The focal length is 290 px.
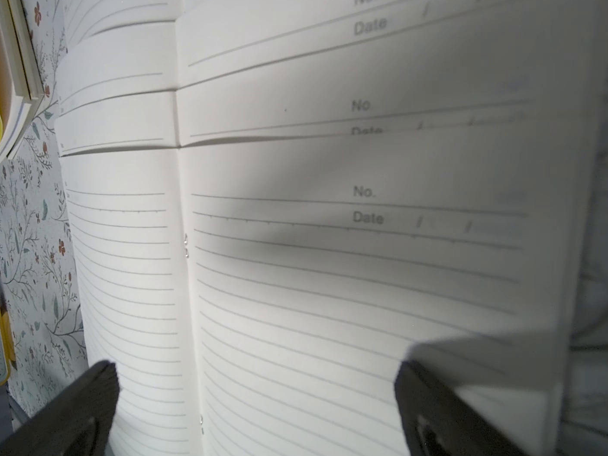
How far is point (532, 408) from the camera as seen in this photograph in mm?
94

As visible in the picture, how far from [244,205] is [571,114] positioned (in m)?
0.104

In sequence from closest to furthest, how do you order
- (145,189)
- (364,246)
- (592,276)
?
(592,276) < (364,246) < (145,189)

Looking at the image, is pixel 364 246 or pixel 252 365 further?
pixel 252 365

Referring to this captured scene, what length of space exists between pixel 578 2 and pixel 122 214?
181mm

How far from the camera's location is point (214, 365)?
15.6 cm

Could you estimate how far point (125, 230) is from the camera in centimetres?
14.9

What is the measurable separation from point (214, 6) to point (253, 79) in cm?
3.7

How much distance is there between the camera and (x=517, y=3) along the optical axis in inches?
3.01

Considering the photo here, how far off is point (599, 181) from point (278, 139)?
3.49 inches

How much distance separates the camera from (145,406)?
0.173 metres

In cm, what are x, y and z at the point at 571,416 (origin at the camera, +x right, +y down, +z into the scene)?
(6.8, 4.5, 9.0)

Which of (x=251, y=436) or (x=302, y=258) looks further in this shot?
(x=251, y=436)

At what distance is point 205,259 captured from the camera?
0.469 ft

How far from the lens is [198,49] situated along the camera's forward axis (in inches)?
4.88

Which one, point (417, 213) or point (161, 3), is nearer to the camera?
point (417, 213)

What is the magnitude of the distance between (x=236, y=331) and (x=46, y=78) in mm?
276

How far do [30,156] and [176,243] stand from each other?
27.9cm

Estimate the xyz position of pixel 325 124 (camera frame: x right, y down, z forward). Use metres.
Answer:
(0.007, -0.035, 0.104)

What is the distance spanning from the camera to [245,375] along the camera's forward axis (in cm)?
14.6

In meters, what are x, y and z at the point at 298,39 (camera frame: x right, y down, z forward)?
(-0.002, -0.063, 0.102)

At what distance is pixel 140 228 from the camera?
0.146 m

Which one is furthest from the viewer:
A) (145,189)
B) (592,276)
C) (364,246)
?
(145,189)
